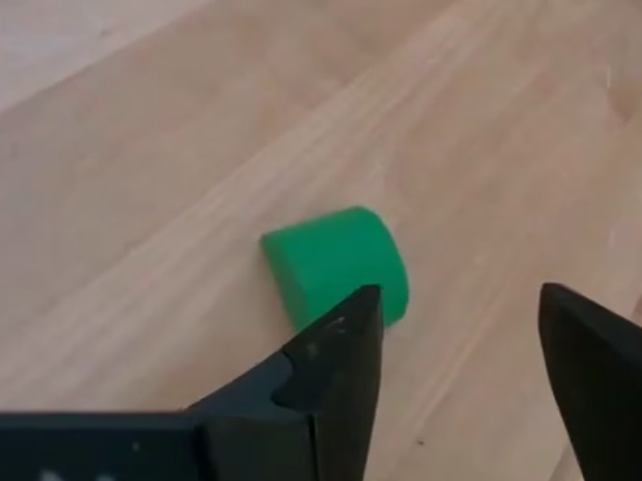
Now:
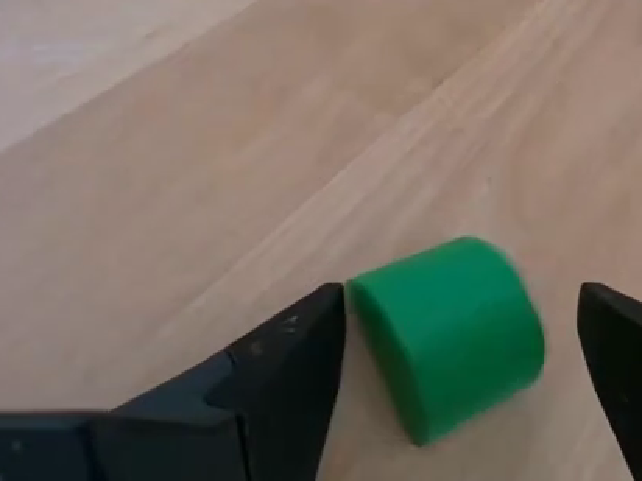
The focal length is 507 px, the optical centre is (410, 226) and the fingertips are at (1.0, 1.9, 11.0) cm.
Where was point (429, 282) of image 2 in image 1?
[322, 239]
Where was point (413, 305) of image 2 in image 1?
[309, 255]
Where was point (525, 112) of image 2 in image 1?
[417, 110]
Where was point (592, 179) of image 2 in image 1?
[469, 164]
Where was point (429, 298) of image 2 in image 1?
[321, 250]
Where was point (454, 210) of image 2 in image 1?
[352, 185]
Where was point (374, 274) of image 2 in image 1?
[282, 233]
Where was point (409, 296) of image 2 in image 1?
[310, 251]
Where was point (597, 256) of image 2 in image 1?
[467, 222]
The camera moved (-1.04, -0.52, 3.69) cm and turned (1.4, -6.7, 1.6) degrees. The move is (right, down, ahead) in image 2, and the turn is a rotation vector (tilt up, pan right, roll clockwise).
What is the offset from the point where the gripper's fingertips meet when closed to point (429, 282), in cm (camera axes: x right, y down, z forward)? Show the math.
Match in image 1: (322, 239)
Lens distortion: small
Without the rotation = (322, 239) rotated by (-1.4, 6.7, -1.6) degrees = (383, 253)
Disparity in x = 383 − 429 = -46 px
Pixels from centre = 383 − 410 = -27 px
Depth = (focal length × move right − pixels from centre × move ahead) / disparity = (507 × (-1.04) − (-27) × 3.69) / (-46) = (-527.28 − (-99.63)) / (-46) = -427.65 / (-46) = 9.3 cm
Right of the camera = (x − centre x) × depth / focal length = (429 − 410) × 9.3 / 507 = 0.3 cm
Down from the camera = (y − centre y) × depth / focal length = (282 − 226) × 9.3 / 507 = 1.0 cm
From the fingertips = (right, down, depth) − fingertips = (0.3, 1.0, 9.3) − (1.0, 1.9, 11.0) = (-0.7, -0.9, -1.7) cm
Between the fingers? maybe
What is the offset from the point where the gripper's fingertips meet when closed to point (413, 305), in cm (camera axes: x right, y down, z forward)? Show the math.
Match in image 1: (309, 255)
Lens distortion: small
Without the rotation = (309, 255) rotated by (-1.4, 6.7, -1.6) degrees = (370, 269)
Disparity in x = 370 − 413 = -43 px
Pixels from centre = 370 − 410 = -40 px
Depth = (focal length × move right − pixels from centre × move ahead) / disparity = (507 × (-1.04) − (-40) × 3.69) / (-43) = (-527.28 − (-147.6)) / (-43) = -379.68 / (-43) = 8.8 cm
Right of the camera = (x − centre x) × depth / focal length = (413 − 410) × 8.8 / 507 = 0.1 cm
Down from the camera = (y − centre y) × depth / focal length = (305 − 226) × 8.8 / 507 = 1.4 cm
From the fingertips = (right, down, depth) − fingertips = (0.1, 1.4, 8.8) − (1.0, 1.9, 11.0) = (-0.9, -0.5, -2.2) cm
Between the fingers? maybe
